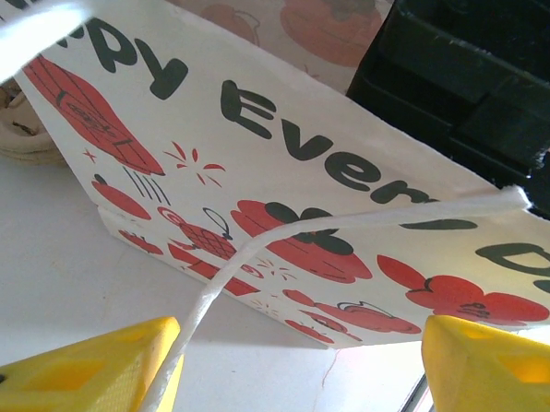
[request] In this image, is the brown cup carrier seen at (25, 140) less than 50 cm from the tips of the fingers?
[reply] yes
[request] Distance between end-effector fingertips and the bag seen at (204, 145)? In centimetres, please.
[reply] I estimate 7 cm.
